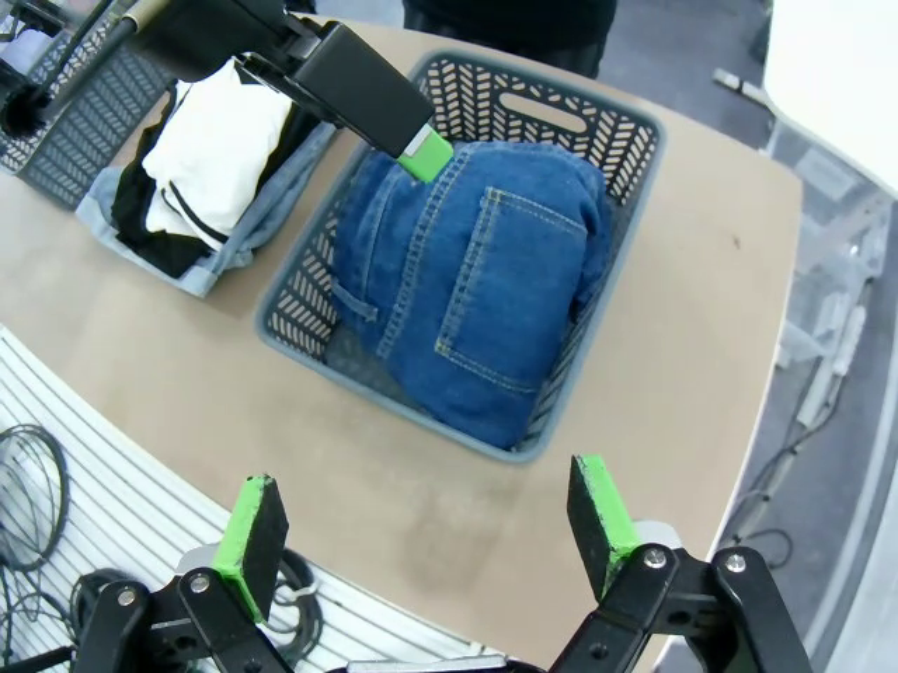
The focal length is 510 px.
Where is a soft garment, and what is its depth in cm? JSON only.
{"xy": [206, 160], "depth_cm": 45.3}
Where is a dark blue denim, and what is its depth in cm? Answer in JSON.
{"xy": [466, 272], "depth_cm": 35.3}
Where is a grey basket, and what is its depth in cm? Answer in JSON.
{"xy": [619, 139], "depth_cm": 40.9}
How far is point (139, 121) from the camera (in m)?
0.580
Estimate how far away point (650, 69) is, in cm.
162.2
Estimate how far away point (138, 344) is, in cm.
48.9
